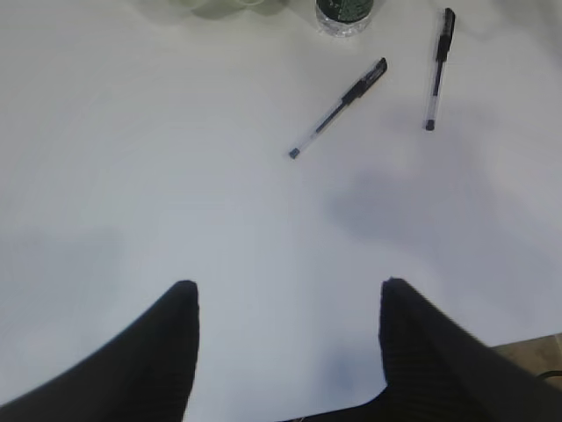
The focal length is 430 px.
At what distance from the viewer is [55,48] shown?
0.46m

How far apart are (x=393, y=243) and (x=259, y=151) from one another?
160mm

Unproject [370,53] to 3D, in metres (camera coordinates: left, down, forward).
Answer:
(-0.097, -0.156, 0.473)

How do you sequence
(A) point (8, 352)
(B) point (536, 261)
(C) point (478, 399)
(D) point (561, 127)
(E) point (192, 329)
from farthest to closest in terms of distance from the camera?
1. (D) point (561, 127)
2. (B) point (536, 261)
3. (A) point (8, 352)
4. (E) point (192, 329)
5. (C) point (478, 399)

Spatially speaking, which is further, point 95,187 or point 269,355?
point 95,187

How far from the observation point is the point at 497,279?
40.9 cm

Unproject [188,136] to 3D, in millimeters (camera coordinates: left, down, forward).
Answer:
(94, -60, 436)

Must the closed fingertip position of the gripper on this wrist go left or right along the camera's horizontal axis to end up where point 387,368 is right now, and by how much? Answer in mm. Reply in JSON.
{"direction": "right", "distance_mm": 25}

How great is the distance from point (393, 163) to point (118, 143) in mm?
276

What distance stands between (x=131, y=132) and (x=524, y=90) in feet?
1.37

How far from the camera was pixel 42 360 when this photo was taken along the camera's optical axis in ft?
1.22

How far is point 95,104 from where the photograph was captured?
0.44 meters

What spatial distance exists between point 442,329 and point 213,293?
12.79 inches

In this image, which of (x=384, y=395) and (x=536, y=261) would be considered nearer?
(x=384, y=395)

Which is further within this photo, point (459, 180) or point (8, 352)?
point (459, 180)

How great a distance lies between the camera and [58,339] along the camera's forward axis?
1.239ft

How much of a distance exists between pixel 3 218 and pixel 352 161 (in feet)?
1.10

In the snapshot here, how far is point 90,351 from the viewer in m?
0.38

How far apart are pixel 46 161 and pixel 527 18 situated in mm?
540

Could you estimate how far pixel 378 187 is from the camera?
0.43 meters

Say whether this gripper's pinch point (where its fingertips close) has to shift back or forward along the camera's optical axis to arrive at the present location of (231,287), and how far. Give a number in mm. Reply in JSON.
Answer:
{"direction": "forward", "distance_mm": 276}

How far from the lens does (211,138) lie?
0.44 metres

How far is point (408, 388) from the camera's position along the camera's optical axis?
3.81 inches

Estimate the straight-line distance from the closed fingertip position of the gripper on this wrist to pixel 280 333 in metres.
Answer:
0.28

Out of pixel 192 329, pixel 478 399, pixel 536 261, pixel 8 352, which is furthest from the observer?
pixel 536 261

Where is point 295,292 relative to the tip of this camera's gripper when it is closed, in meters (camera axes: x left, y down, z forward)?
(-0.011, 0.056, 0.277)

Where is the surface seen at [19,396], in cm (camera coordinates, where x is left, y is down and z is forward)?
(21.8, 16.6, 36.3)
